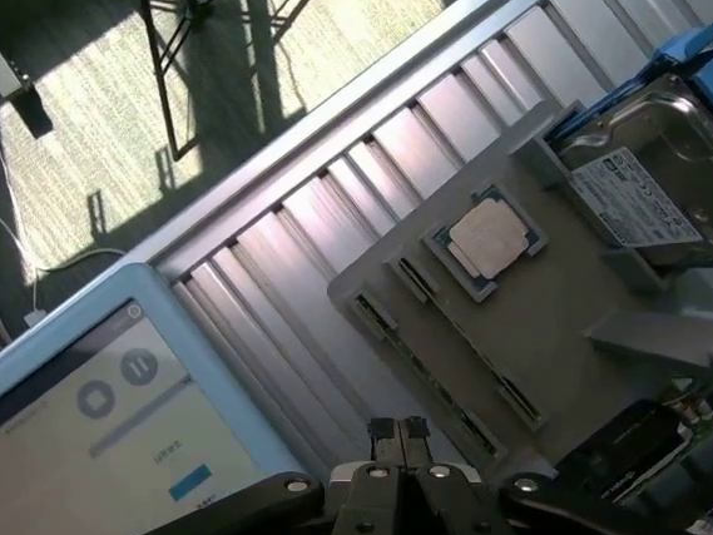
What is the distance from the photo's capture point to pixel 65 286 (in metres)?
1.187

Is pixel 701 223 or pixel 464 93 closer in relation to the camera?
pixel 701 223

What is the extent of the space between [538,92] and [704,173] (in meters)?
0.160

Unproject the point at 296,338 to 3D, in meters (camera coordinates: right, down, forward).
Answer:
(-0.041, 0.049, 0.340)

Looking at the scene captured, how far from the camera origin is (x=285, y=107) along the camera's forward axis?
1177mm

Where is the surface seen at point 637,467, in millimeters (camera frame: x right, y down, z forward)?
(154, 110, 262)

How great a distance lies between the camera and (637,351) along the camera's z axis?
0.277 metres

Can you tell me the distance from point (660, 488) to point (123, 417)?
1.209 feet

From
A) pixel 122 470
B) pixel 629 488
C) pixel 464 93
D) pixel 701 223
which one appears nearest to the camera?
pixel 701 223

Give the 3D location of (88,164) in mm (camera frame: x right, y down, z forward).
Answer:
(-637, -244, 1185)

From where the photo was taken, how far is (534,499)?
91 millimetres

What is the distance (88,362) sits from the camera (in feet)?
1.020

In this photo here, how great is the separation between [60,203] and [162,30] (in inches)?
18.80

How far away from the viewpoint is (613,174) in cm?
26.5

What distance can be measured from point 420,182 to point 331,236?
0.072 metres

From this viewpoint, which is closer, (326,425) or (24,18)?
(326,425)

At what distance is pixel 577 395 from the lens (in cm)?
33.2

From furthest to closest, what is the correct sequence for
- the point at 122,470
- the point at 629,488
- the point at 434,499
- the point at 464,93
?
the point at 464,93 → the point at 122,470 → the point at 629,488 → the point at 434,499

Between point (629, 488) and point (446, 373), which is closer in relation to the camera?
point (629, 488)

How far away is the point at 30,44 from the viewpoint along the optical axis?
1190 millimetres

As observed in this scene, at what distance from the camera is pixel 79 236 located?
1186 mm

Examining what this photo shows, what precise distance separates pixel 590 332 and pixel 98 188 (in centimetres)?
117.4

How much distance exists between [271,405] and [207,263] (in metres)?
0.107
